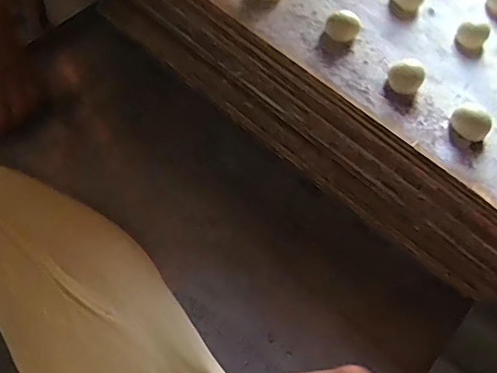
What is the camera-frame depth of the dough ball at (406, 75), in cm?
45.6
